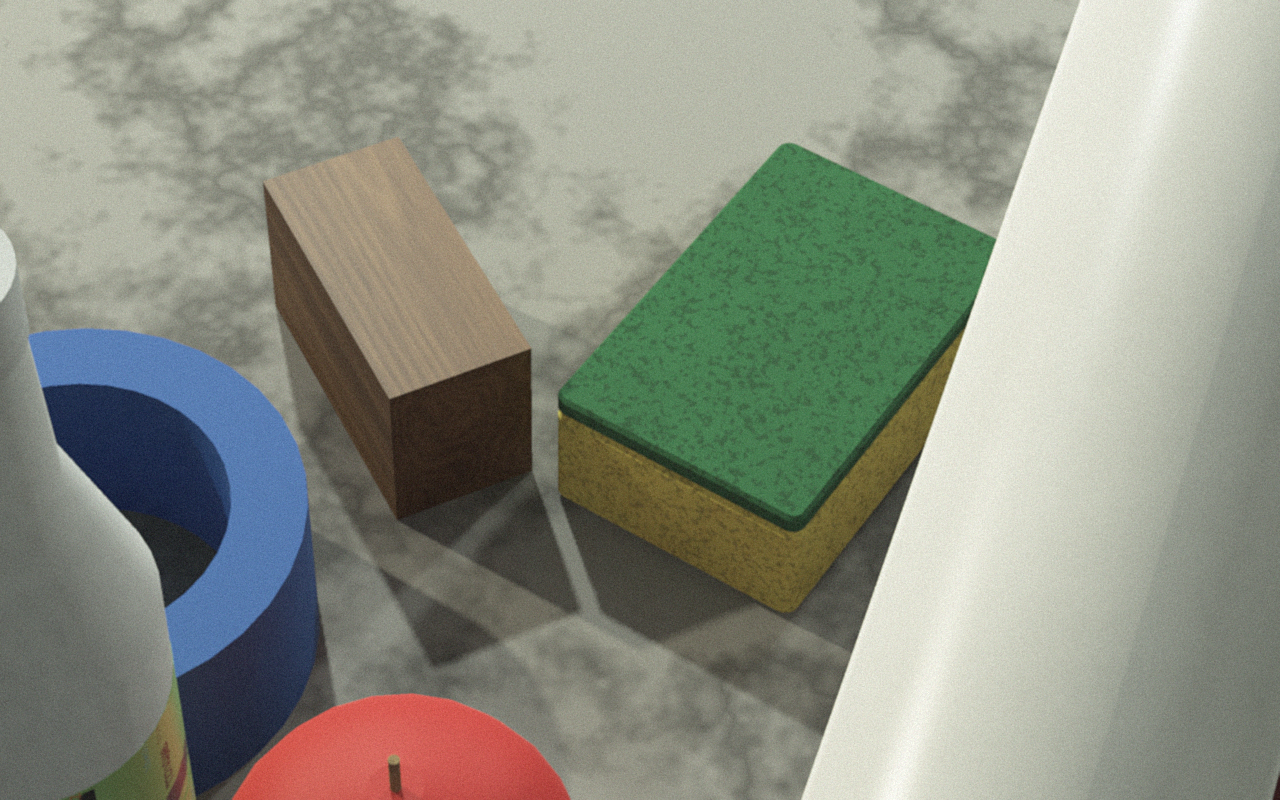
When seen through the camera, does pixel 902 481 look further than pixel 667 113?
No

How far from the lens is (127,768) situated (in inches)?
23.12

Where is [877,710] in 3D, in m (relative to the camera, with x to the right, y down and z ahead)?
(0.033, 0.043, 0.425)

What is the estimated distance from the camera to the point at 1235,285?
1.474 ft

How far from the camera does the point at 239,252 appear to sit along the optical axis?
32.60 inches

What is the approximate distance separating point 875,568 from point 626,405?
0.249 ft

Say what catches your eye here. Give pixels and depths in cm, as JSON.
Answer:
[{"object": "sponge", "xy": [774, 376], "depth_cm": 75.2}]

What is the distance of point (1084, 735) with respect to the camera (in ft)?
1.347

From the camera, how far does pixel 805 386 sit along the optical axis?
751 millimetres

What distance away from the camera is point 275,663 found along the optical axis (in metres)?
0.710

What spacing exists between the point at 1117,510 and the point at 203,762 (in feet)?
1.091

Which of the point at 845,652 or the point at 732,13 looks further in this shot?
the point at 732,13

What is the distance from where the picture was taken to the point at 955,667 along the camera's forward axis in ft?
1.379

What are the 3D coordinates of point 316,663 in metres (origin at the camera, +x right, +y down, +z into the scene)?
(-0.078, 0.063, 0.742)

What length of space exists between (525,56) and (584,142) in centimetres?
3.8

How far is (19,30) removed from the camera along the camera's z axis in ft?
2.894

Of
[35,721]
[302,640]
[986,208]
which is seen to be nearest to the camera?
[35,721]

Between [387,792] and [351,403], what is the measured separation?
0.164 metres
